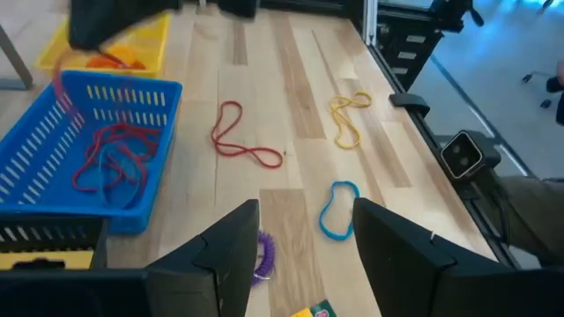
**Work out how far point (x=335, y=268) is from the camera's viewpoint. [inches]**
It's roughly 9.8 inches from the lens.

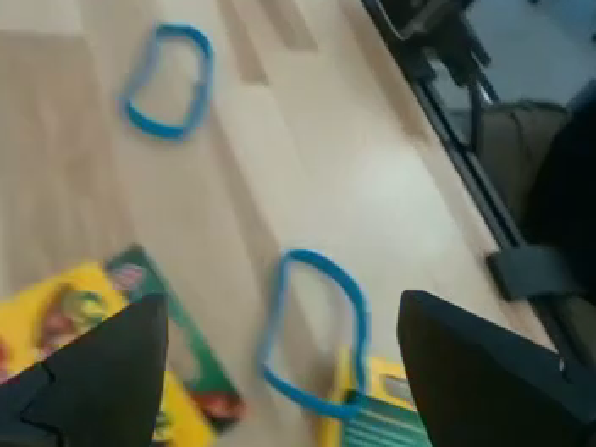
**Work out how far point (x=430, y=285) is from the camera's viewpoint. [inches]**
It's roughly 10.1 inches from the lens.

